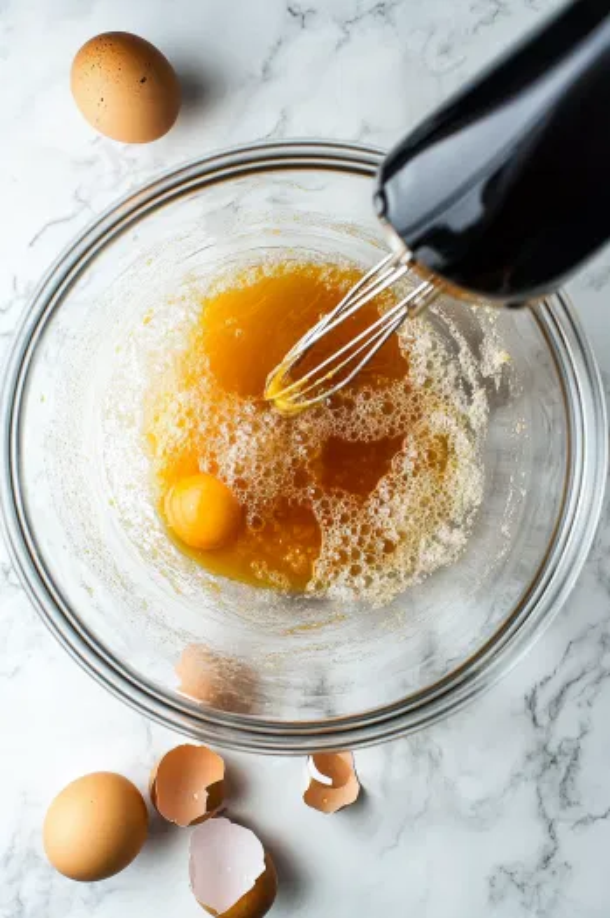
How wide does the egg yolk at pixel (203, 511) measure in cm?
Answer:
3.5 centimeters
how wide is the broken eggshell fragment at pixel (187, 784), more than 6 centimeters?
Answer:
No
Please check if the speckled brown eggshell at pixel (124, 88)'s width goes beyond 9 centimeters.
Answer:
No
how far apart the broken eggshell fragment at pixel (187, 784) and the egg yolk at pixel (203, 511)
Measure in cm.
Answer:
12.8 centimeters
